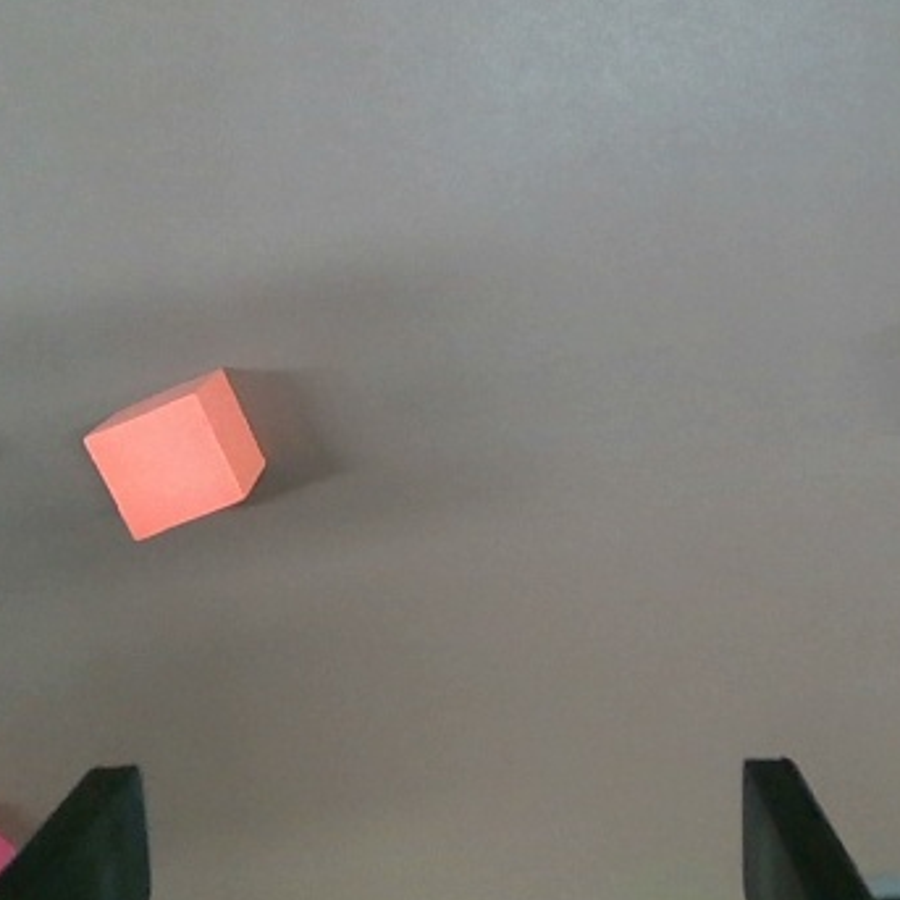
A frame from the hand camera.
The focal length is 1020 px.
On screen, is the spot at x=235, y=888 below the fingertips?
yes

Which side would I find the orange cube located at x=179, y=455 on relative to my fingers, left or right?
left

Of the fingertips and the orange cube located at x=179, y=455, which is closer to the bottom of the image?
the fingertips

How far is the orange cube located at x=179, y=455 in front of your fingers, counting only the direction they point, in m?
0.340 m

